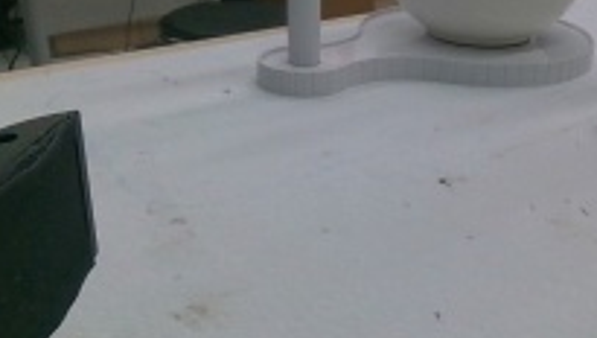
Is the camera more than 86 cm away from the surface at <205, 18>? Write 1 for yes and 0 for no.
1
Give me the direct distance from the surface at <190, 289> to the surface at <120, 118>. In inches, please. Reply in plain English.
As the crow flies, the surface at <190, 289> to the surface at <120, 118> is 6.3 in.
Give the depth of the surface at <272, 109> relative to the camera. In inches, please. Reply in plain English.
The surface at <272, 109> lies at roughly 14.1 in from the camera.
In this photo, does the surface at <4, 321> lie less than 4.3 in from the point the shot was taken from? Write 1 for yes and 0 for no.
1
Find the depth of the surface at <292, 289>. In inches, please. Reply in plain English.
The z-distance from the camera to the surface at <292, 289> is 8.5 in.
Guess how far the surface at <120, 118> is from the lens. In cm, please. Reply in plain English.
The camera is separated from the surface at <120, 118> by 34.7 cm.
